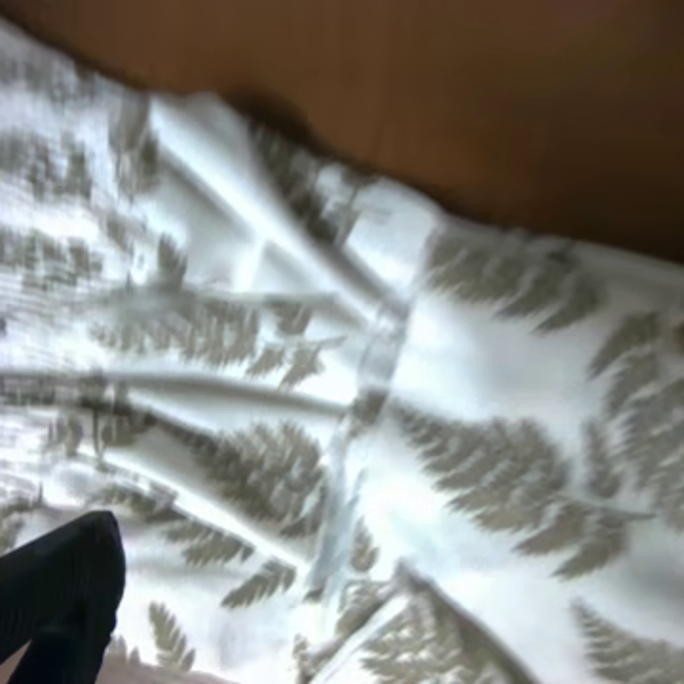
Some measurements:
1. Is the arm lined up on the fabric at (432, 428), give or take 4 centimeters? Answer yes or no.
No
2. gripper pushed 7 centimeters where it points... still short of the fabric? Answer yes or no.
Yes
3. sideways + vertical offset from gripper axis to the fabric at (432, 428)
Right by 0.2 centimeters, down by 5.6 centimeters
